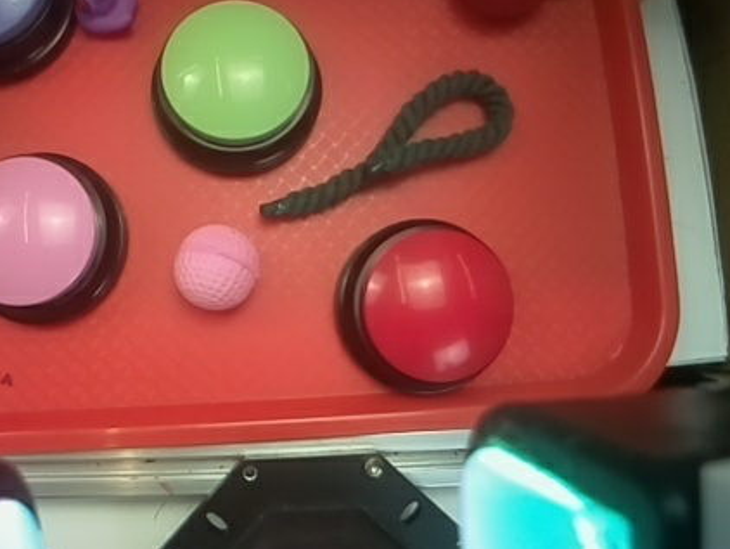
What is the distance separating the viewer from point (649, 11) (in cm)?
35.7

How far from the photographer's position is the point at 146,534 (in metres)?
0.27

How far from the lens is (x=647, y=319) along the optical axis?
324 mm

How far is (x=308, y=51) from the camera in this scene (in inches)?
11.20

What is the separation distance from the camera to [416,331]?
0.27m

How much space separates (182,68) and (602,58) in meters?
0.23

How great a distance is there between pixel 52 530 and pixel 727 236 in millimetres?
406

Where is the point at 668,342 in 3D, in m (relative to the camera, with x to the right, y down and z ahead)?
(0.160, 0.035, 0.320)

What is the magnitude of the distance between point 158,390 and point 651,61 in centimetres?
33.6

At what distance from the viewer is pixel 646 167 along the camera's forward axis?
324mm

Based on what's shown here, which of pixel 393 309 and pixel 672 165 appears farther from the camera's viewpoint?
pixel 672 165

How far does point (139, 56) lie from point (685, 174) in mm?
314

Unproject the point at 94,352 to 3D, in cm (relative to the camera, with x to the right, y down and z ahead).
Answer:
(-13.5, 3.9, 27.0)

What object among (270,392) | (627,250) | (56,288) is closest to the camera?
(56,288)

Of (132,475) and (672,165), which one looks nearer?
(132,475)

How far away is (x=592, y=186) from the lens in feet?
1.09

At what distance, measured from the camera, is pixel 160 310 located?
10.97 inches

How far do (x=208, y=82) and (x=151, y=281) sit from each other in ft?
0.34

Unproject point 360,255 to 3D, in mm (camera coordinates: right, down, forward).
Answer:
(-2, -10, 290)

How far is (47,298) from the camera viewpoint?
24.4 centimetres

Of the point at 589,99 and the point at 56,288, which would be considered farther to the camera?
the point at 589,99

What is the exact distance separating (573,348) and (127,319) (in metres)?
0.23

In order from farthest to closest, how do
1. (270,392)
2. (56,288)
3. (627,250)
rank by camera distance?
(627,250) > (270,392) > (56,288)
